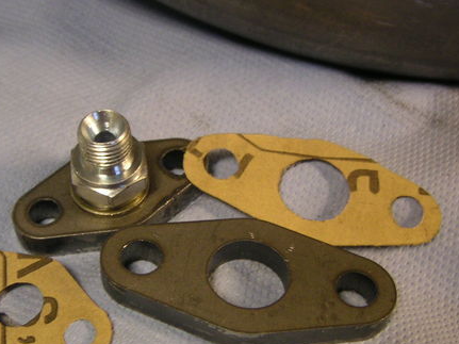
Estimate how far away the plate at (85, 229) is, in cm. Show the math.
Edge pixels: (13, 226), (188, 179)
Physical size ≈ 4.8 cm
Size in the image = sqrt((188 - 13)^2 + (226 - 179)^2) = 181 px
Focal length ≈ 750 px
Depth = focal length * physical size / size in the image = 750 * 4.8 / 181 = 19.9 cm
